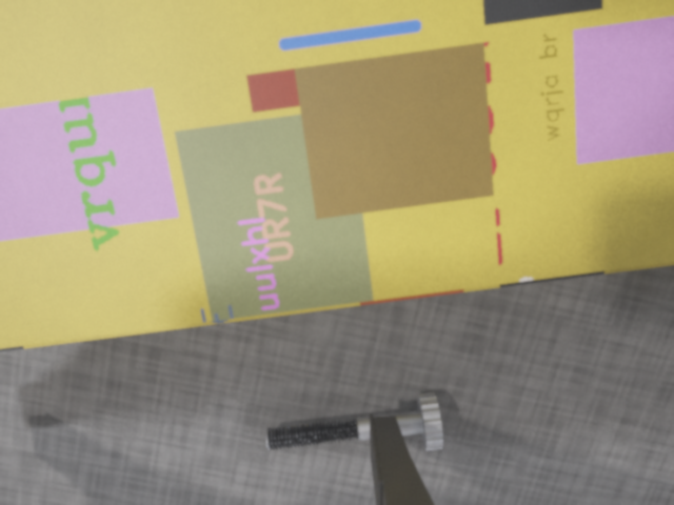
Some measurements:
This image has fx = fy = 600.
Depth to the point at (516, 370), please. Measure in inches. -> Depth: 5.2 inches.
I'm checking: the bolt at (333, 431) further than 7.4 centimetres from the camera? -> yes
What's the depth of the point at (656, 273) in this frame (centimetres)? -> 12.8 centimetres, roughly.
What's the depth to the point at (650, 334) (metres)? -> 0.131 metres.
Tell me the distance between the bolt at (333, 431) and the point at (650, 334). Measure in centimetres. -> Straight line: 7.3 centimetres.
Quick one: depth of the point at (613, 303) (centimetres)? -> Its depth is about 12.9 centimetres.
